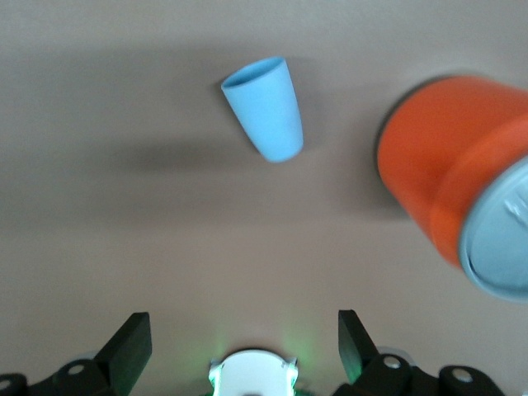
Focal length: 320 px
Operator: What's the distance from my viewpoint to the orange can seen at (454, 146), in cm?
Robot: roughly 28.5 centimetres
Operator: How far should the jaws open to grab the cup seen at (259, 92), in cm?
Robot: roughly 6.9 centimetres
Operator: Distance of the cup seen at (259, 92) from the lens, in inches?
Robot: roughly 13.2 inches
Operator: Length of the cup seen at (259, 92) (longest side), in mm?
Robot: roughly 121 millimetres
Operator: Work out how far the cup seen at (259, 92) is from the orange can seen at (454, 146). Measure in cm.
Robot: roughly 19.5 centimetres
